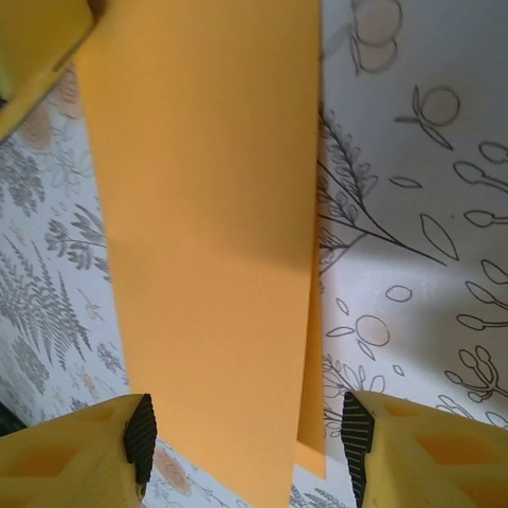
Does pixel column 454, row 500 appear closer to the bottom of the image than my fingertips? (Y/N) Y
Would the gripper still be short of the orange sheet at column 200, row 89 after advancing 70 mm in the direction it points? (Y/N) N
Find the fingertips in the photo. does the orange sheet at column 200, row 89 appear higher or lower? higher
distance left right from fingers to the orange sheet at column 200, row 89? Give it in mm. 13 mm to the left
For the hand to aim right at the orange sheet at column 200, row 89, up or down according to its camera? up
